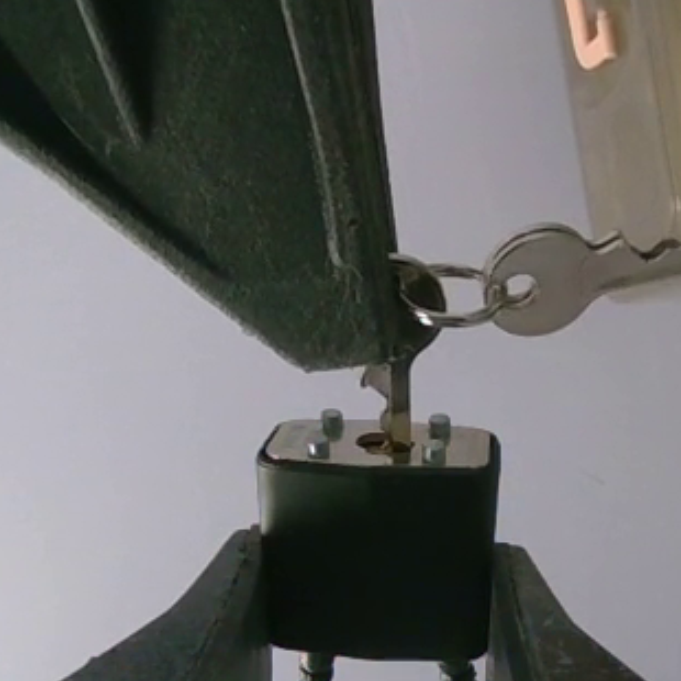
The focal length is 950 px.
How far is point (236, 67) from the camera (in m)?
0.099
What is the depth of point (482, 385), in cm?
74.1
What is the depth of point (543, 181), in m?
0.732
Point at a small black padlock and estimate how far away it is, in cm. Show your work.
Pixel: (376, 512)
Edges: (261, 532), (492, 542)
Span in the image = sqrt((492 - 261)^2 + (542 - 532)^2) = 231 px
Physical span ≈ 3.2 cm
Distance from the camera = focal length * physical span / span in the image = 950 * 3.2 / 231 = 13.2 cm
